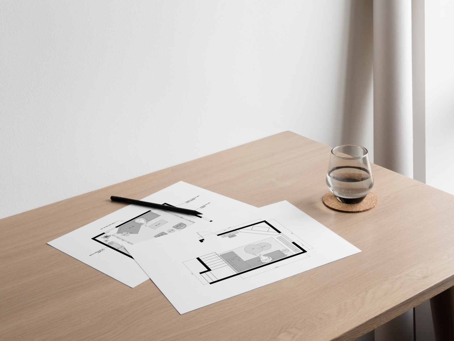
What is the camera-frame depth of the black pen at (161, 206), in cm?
89.3
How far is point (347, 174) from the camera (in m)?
0.83
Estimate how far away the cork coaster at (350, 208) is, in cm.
85.2
